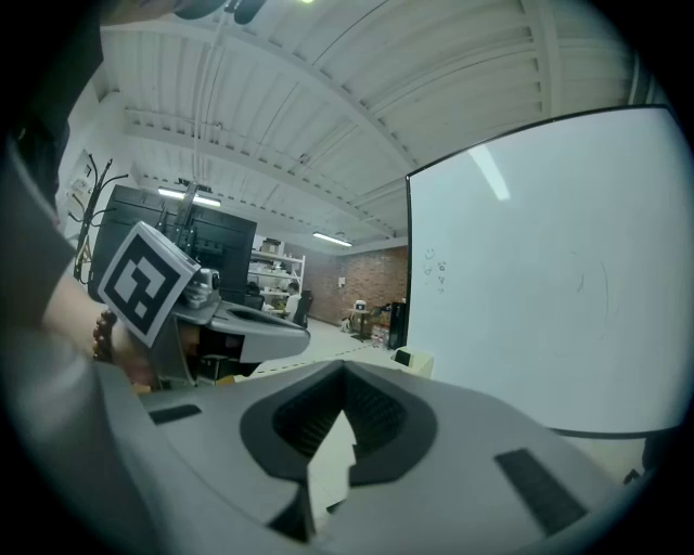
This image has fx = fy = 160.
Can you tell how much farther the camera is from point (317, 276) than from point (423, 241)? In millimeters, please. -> roughly 4668 millimeters
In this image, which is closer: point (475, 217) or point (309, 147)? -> point (475, 217)
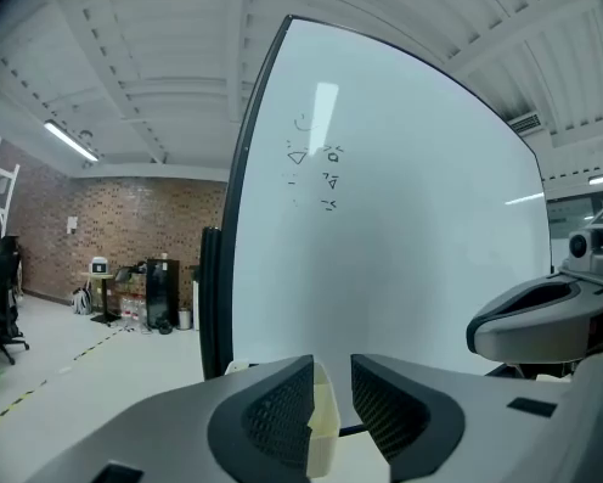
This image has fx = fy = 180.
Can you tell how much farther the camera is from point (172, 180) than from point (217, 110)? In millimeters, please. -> roughly 991 millimeters
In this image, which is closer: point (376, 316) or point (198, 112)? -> point (376, 316)
